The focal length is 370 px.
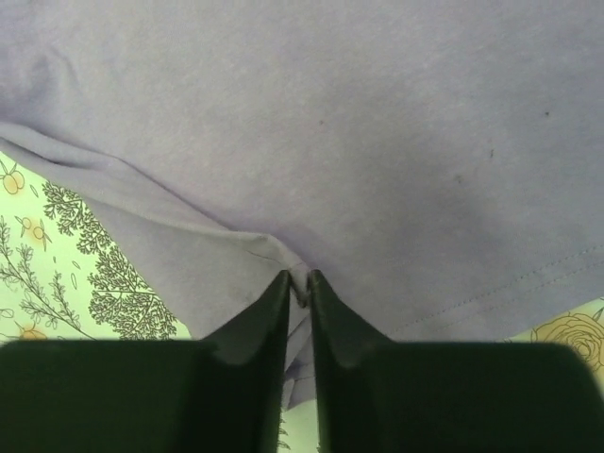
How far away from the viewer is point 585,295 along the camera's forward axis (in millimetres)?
141

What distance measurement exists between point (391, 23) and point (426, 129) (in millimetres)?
43

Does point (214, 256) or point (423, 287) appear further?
point (214, 256)

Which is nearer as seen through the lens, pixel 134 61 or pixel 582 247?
pixel 582 247

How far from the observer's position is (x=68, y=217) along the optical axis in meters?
0.195

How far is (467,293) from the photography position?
0.151m

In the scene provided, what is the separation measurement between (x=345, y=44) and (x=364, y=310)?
0.110 m

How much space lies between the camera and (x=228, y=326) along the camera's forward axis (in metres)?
0.090

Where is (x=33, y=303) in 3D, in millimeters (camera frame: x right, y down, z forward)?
(-155, 42, 211)

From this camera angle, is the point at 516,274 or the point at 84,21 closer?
the point at 516,274

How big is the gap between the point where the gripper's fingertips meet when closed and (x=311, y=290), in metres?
0.019

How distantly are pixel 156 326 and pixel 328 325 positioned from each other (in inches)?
5.30

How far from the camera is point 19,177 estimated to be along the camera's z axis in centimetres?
19.8

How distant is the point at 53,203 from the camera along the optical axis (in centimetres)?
19.6

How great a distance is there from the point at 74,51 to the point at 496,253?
0.211 metres

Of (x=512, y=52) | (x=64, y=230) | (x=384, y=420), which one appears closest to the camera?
(x=384, y=420)

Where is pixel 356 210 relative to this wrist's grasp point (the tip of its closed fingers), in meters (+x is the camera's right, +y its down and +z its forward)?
(0.024, -0.027, 0.008)

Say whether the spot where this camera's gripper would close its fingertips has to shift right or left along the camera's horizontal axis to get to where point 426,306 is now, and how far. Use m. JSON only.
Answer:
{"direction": "right", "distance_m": 0.054}

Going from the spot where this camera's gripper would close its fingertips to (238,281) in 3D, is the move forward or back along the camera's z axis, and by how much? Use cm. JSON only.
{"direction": "forward", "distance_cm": 2.7}

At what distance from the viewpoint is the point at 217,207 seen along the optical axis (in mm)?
172

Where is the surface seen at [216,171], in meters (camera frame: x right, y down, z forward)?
(-0.039, -0.027, 0.169)

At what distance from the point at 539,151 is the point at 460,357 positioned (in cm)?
13.4

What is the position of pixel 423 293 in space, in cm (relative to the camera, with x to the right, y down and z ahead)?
(5.1, 2.6, 15.6)

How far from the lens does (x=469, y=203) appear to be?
14.5 cm

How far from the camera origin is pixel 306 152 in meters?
0.158

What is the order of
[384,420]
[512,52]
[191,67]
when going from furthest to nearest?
[191,67]
[512,52]
[384,420]

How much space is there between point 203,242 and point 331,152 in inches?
2.91
